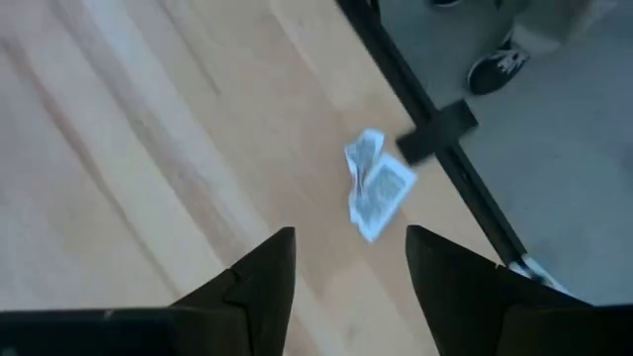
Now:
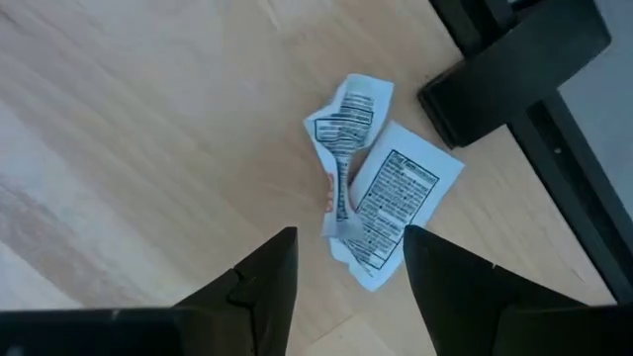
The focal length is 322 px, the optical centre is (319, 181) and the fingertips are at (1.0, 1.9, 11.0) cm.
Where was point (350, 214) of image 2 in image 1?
[363, 194]
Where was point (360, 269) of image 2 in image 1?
[364, 226]
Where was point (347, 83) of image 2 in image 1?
[364, 133]
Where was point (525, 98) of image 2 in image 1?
[443, 144]
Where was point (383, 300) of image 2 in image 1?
[378, 249]
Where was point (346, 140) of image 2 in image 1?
[362, 159]
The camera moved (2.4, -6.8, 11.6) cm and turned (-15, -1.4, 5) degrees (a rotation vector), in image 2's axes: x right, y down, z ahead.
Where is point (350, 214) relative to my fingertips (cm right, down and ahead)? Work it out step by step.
In image 1: (363, 194)
Lens distortion: small
Corrected for the turn = (363, 194) rotated by (15, 1.4, -5) degrees = (370, 104)
Shift in y = 104 - 214 = -110 px
Pixels from centre = 104 - 181 = -77 px
Depth = (focal length * move down - pixels from centre * move ahead) / shift = (322 * (-6.8) - (-77) * 11.6) / (-110) = (-2189.6 - (-893.2)) / (-110) = -1296.4 / (-110) = 11.8 cm
Right of the camera = (x - centre x) * depth / focal length = (350 - 319) * 11.8 / 322 = 1.1 cm
Down from the camera = (y - centre y) * depth / focal length = (214 - 181) * 11.8 / 322 = 1.2 cm
From the fingertips = (right, down, depth) - fingertips = (1.1, 1.2, 11.8) - (1.0, 1.9, 11.0) = (0.1, -0.7, 0.8) cm
Between the fingers? maybe
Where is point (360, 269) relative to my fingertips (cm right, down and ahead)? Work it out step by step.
In image 1: (364, 226)
Lens distortion: small
Corrected for the turn = (364, 226) rotated by (15, 1.4, -5) degrees = (372, 137)
Shift in y = 137 - 269 = -132 px
Pixels from centre = 137 - 181 = -44 px
Depth = (focal length * move down - pixels from centre * move ahead) / shift = (322 * (-6.8) - (-44) * 11.6) / (-132) = (-2189.6 - (-510.4)) / (-132) = -1679.2 / (-132) = 12.7 cm
Right of the camera = (x - centre x) * depth / focal length = (360 - 319) * 12.7 / 322 = 1.6 cm
Down from the camera = (y - centre y) * depth / focal length = (269 - 181) * 12.7 / 322 = 3.5 cm
From the fingertips = (right, down, depth) - fingertips = (1.6, 3.5, 12.7) - (1.0, 1.9, 11.0) = (0.6, 1.6, 1.7) cm
Between the fingers? no
